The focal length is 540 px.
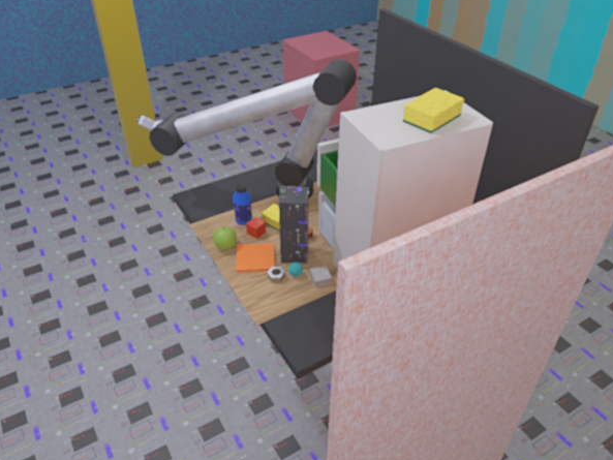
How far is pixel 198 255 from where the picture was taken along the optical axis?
2810 mm

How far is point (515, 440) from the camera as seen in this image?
6.644ft

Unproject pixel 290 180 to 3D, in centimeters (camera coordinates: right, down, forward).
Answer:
(-4.5, -14.4, 155.6)

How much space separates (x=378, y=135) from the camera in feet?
3.45

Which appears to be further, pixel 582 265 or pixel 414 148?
pixel 582 265

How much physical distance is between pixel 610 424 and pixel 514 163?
4.303 ft

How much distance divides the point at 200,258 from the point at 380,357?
1.96 m

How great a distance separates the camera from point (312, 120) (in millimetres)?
1423

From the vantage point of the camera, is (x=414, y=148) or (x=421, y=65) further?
(x=421, y=65)

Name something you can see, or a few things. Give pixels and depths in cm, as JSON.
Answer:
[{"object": "block", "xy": [320, 276], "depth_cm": 133.1}, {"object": "tile", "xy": [254, 257], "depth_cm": 140.2}, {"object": "sponge", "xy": [432, 111], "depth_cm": 105.0}, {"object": "bottle", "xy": [242, 205], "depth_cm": 147.2}]

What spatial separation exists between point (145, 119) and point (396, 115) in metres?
0.80

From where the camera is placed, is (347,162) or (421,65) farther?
(421,65)

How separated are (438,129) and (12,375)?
80.90 inches

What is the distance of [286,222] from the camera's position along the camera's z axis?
131.2 centimetres

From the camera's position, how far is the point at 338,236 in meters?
1.32

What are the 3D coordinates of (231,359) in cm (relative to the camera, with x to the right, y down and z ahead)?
(-32.4, 55.5, 230.8)

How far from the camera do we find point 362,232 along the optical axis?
1182mm

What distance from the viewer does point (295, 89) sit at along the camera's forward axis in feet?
4.46
